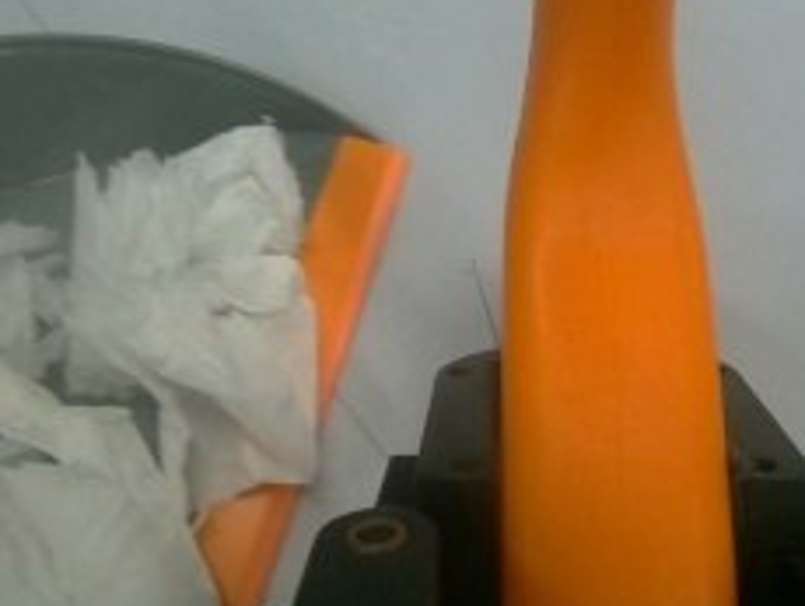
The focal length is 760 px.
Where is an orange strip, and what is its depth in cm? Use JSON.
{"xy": [621, 576], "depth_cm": 7.4}
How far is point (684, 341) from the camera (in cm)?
8.2
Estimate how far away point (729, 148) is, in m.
0.183
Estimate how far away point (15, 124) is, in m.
0.198
